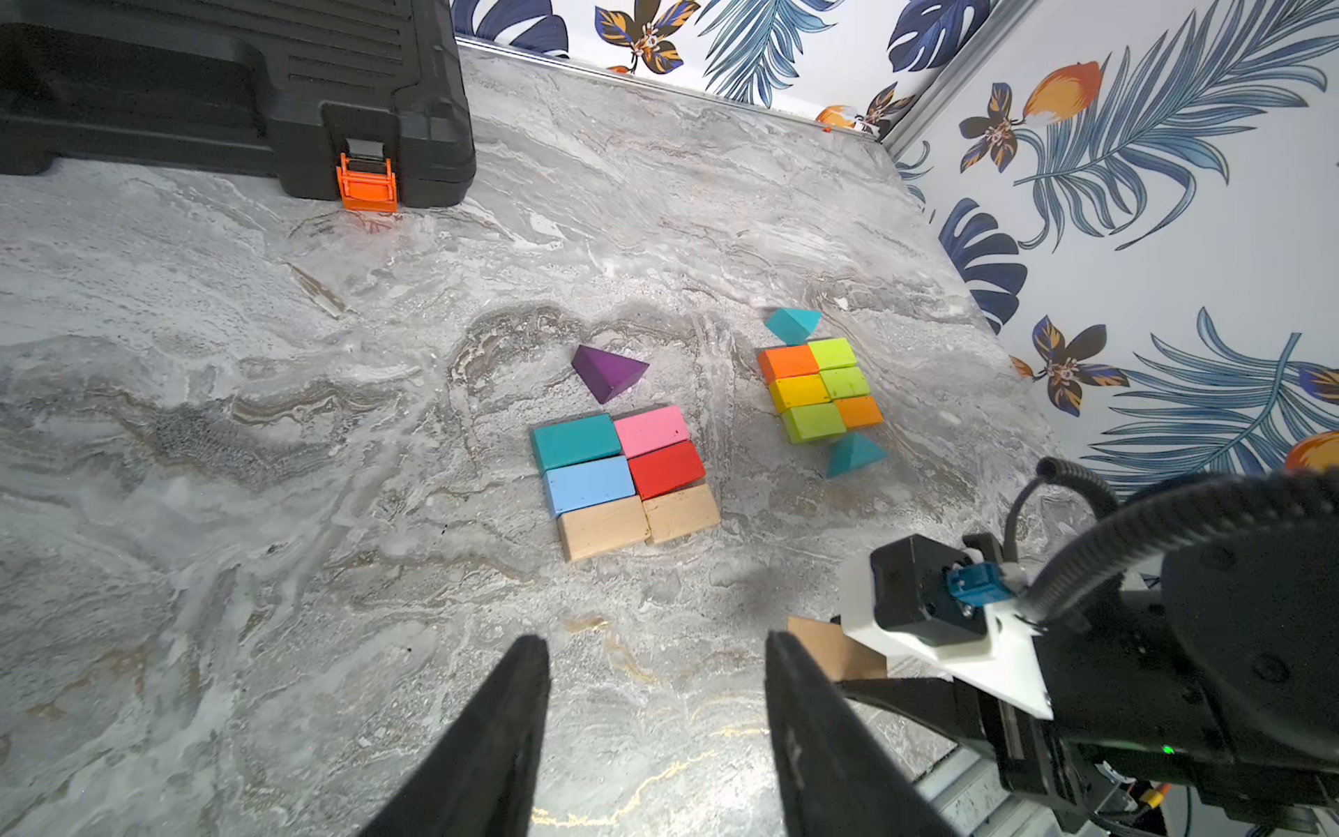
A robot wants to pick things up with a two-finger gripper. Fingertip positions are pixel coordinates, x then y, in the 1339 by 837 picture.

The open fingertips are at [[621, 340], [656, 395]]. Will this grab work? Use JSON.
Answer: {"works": true}

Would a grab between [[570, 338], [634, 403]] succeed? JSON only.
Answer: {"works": true}

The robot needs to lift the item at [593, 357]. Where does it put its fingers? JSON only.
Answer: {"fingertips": [[560, 337], [647, 403]]}

